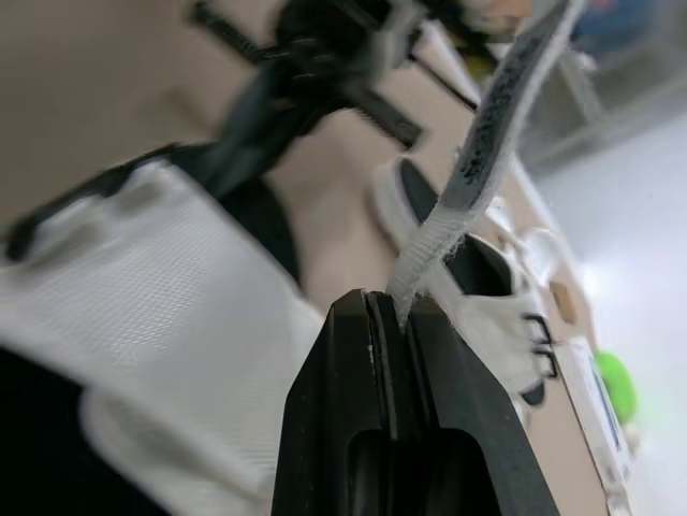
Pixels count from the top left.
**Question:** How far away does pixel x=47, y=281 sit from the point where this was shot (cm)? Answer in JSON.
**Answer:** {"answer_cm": 11.8}

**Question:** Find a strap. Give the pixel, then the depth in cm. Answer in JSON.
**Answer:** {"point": [483, 140], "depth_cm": 6.6}

